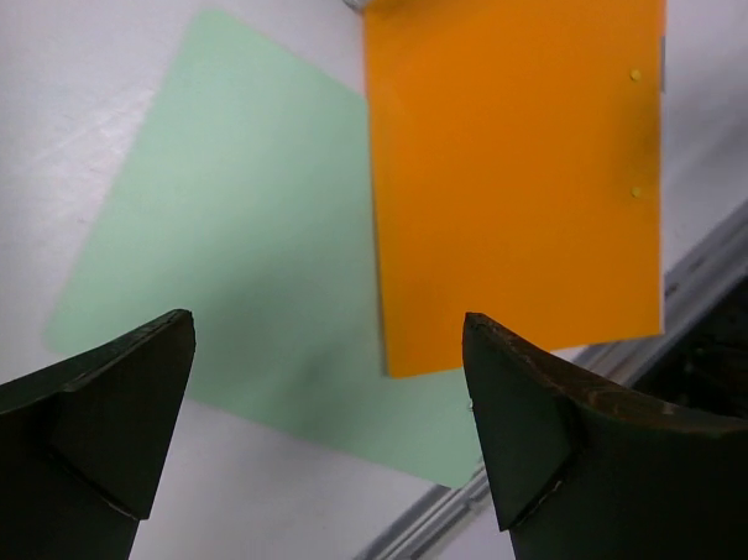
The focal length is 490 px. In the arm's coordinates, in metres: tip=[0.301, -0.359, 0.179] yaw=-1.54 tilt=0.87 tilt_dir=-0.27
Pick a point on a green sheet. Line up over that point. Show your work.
Green sheet: at (235, 220)
Spot straight below the gripper: (249, 278)
Offset right in the picture ~ -0.008 m
Offset up in the picture ~ 0.035 m
Picture right, in the arm's axes = (cos(yaw), sin(yaw)) = (cos(-1.54), sin(-1.54)) = (0.031, -1.000)
Picture up, in the arm's axes = (-sin(yaw), cos(yaw)) = (1.000, 0.031)
Move = offset right * picture right + offset up * picture up = -0.008 * (0.031, -1.000) + 0.035 * (1.000, 0.031) = (0.035, 0.009) m
Goal = tip + move = (0.301, -0.359) + (0.035, 0.009) = (0.336, -0.350) m
Length of the move = sqrt(0.035**2 + 0.009**2) = 0.036 m
Lined up before the move (within 0.02 m)? 0.036 >= 0.02, so no
